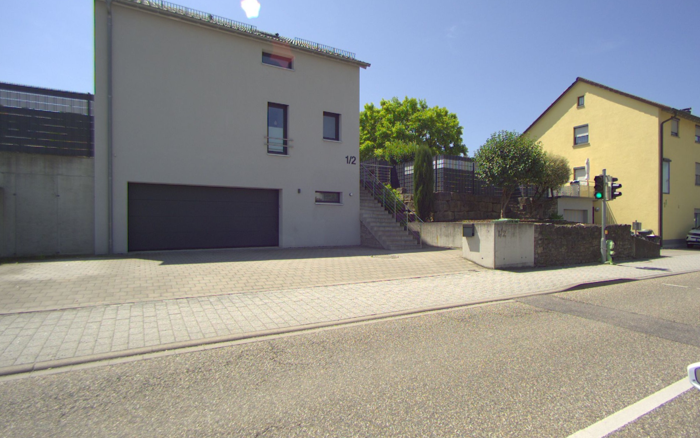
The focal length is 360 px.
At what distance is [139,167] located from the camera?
11.4 meters

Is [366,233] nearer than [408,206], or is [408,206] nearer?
[366,233]

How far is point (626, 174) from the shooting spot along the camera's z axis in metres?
22.0

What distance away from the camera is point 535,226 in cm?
1153

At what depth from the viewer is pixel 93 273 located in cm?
699

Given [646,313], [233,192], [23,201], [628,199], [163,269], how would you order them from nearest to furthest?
[646,313] < [163,269] < [23,201] < [233,192] < [628,199]

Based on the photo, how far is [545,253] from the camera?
11.6m

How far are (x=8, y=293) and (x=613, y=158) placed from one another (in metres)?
28.0

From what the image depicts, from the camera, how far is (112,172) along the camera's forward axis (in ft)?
36.2

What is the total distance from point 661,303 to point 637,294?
901 mm

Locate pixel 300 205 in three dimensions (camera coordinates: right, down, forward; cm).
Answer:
(-191, -49, 1412)

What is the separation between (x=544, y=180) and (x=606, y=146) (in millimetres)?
10428

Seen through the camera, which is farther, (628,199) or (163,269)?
(628,199)

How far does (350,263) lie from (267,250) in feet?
12.1

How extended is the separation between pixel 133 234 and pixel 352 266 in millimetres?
7527

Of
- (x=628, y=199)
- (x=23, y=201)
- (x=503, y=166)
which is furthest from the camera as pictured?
(x=628, y=199)

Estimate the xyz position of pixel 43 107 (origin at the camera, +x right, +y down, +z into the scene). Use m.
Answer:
(-8.69, -3.03, 10.40)

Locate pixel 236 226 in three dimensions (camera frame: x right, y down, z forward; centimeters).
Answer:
(-415, 26, 1337)

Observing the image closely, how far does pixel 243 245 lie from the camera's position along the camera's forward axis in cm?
1334

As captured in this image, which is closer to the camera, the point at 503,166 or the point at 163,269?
the point at 163,269

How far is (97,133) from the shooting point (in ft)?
35.6

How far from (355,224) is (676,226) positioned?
21.3 meters

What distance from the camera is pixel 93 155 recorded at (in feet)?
35.4
